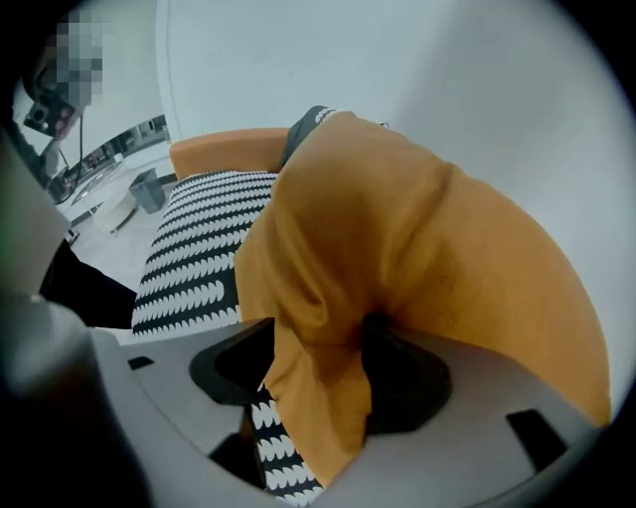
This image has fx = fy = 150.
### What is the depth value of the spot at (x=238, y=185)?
468 mm

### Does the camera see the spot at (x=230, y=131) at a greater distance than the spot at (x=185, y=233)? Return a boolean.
true

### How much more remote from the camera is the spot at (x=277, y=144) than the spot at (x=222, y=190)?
105 mm

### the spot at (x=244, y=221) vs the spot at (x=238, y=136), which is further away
the spot at (x=238, y=136)

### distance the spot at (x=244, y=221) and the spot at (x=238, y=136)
423 mm

